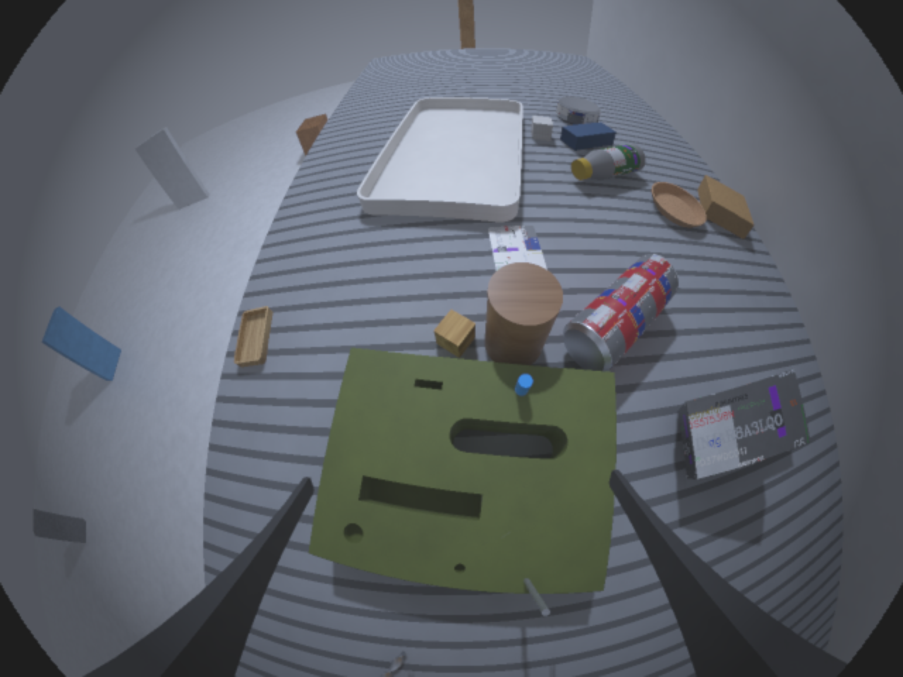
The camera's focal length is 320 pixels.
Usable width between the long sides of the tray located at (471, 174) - 194 mm
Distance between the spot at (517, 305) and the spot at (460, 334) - 68 mm
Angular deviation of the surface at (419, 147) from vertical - 90 degrees
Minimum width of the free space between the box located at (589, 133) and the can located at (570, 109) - 27 mm
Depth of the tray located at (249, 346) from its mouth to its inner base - 8 mm
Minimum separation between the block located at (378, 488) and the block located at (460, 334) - 19 mm
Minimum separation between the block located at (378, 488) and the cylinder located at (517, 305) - 13 mm
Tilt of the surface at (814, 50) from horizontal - 90 degrees
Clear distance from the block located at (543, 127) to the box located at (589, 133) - 16 mm
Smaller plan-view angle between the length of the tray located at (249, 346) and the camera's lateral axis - 83 degrees
